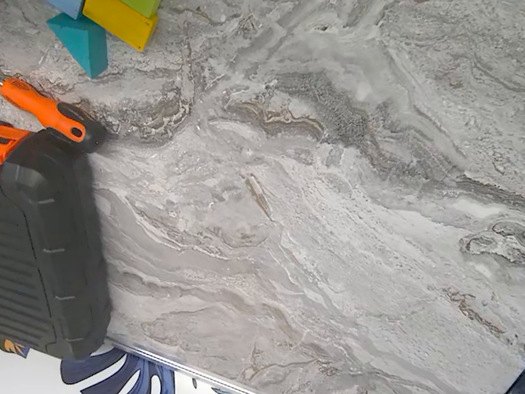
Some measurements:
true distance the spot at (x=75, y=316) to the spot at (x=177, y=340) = 146 mm
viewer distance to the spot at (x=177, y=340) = 620 mm
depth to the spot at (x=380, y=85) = 373 mm
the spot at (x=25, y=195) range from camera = 420 mm
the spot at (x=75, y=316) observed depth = 527 mm
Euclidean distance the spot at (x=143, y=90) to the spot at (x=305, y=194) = 176 mm
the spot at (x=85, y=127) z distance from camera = 430 mm
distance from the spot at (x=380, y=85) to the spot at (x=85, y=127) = 265 mm
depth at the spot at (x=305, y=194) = 446 mm
